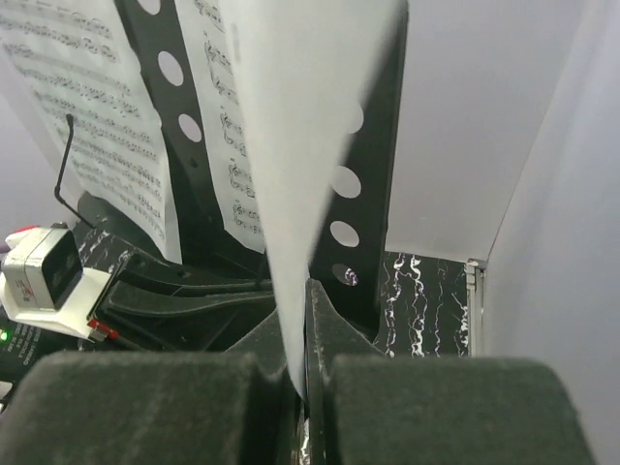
Seen from the camera, the spot at (221, 236) lies at a depth of 35.5 centimeters.
The distance from the camera to the spot at (535, 342) is 47.4 centimeters.
The depth of the spot at (39, 347) is 27.3 centimeters.
The vector from the spot at (75, 304) to the spot at (535, 342) has a length of 50.2 centimeters.
The spot at (389, 219) appears at a camera distance of 91.0 centimeters.
